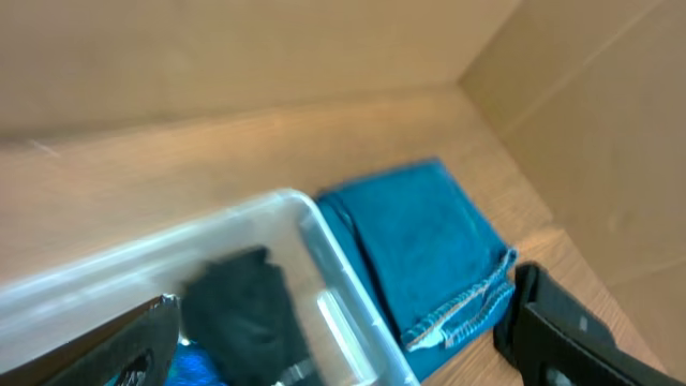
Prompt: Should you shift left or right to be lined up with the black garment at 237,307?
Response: left

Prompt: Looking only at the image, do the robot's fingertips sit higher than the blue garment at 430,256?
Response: no

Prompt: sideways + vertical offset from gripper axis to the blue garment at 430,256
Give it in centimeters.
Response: right by 11.6, down by 21.3

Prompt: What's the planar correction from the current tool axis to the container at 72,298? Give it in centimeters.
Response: left by 18.0, down by 9.0

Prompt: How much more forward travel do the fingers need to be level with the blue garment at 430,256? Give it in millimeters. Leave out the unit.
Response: 318

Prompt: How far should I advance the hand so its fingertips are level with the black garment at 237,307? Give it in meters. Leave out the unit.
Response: 0.147

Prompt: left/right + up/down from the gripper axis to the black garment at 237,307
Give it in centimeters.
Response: left by 8.9, down by 13.9

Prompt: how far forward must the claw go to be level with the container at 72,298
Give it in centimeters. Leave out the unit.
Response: 10.3

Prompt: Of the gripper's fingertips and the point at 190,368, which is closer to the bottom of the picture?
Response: the point at 190,368

